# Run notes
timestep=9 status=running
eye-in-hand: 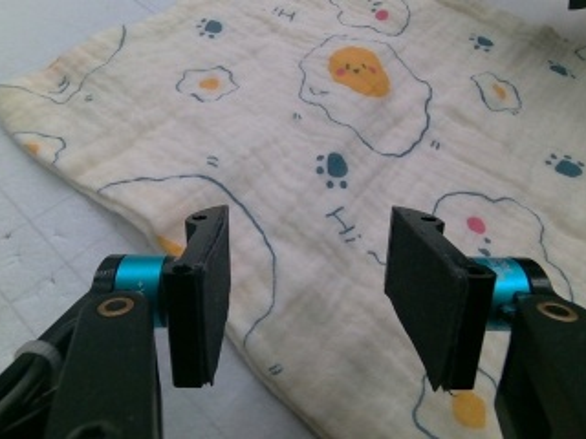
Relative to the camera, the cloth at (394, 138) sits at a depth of 192 mm.
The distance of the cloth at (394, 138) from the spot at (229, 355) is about 127 mm.
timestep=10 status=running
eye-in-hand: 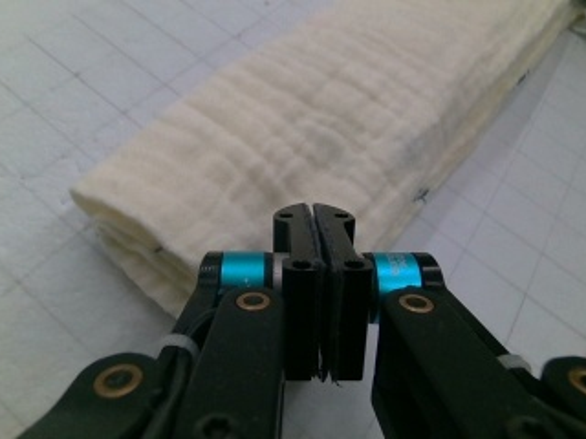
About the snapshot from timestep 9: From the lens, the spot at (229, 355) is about 121 mm away.
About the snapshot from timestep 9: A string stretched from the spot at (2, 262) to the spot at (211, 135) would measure 93 mm.
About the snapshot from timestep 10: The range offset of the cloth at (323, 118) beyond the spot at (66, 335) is 21 mm.
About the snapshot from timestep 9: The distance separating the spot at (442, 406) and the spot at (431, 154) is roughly 112 mm.
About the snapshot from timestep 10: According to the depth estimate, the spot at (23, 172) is 116 mm from the camera.
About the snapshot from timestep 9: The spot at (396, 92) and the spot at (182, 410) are 182 mm apart.
